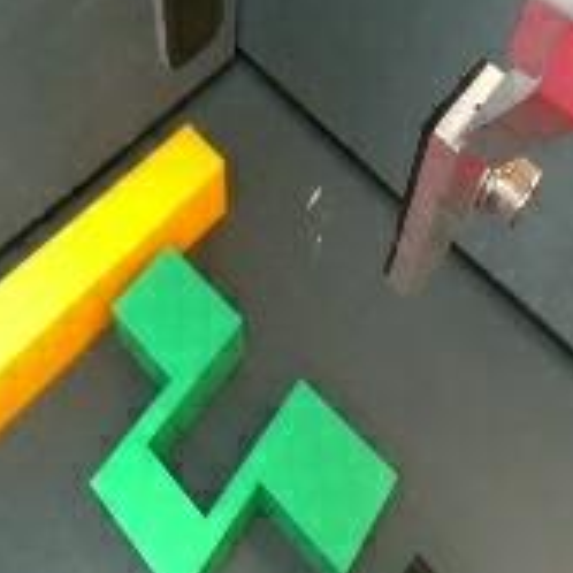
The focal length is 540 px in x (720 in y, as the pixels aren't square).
i need the depth for point 98,205
(Unit: cm) Tell me briefly. In camera coordinates, point 98,205 has a depth of 31.9 centimetres.
From the camera, how far is point 88,212 in cm? Tell me briefly. In camera coordinates, point 88,212 has a depth of 31.6 centimetres.
How far back from the lens is point 146,509 in cm? Answer in a sentence. Seen from the camera, point 146,509 lies at a depth of 25.3 centimetres.
point 464,422 or point 181,25 nearer to camera
Answer in a sentence. Of point 464,422 and point 181,25, the shallower in depth is point 181,25.
